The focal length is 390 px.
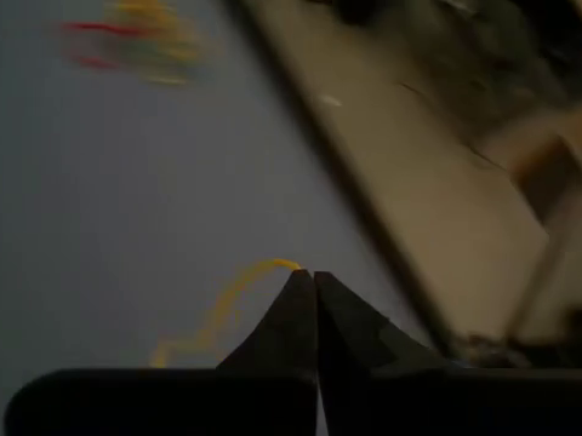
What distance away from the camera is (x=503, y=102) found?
2.668 meters

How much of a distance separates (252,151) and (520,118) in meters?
2.910

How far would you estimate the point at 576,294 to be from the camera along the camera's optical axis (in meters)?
2.539

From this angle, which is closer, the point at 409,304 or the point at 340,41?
the point at 409,304

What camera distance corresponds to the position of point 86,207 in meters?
0.255

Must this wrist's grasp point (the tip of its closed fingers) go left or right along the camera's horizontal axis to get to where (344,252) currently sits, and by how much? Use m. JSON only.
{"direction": "right", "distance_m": 0.044}

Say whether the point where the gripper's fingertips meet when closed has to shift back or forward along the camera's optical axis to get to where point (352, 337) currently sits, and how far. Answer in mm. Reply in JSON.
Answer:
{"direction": "back", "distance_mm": 40}

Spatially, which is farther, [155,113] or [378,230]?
[378,230]

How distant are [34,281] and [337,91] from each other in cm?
189.5

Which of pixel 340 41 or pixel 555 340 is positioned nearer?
pixel 555 340

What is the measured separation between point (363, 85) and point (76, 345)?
209.4 centimetres

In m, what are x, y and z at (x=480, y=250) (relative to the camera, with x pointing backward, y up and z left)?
(-2.136, -0.172, -1.009)

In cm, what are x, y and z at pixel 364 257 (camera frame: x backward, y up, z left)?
(-39.1, -3.9, -7.1)

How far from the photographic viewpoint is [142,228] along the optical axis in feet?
0.892

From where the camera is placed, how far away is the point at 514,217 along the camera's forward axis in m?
2.505

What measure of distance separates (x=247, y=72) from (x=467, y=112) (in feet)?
8.576

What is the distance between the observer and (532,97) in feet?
8.562

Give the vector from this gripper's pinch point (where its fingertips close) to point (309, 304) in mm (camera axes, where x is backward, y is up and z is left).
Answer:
(27, 1, 3)

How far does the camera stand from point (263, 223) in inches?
13.16

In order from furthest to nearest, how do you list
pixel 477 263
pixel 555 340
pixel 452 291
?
pixel 477 263 > pixel 452 291 > pixel 555 340

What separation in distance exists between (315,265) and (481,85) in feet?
9.080

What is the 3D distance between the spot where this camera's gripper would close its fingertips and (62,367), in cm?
18.4

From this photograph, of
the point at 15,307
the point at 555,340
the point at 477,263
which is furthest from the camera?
the point at 477,263

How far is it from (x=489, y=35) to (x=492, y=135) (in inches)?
24.68

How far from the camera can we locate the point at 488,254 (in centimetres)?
216.7

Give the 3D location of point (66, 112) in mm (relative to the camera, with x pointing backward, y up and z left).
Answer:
(-270, 74, 158)

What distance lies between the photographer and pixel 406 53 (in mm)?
2512
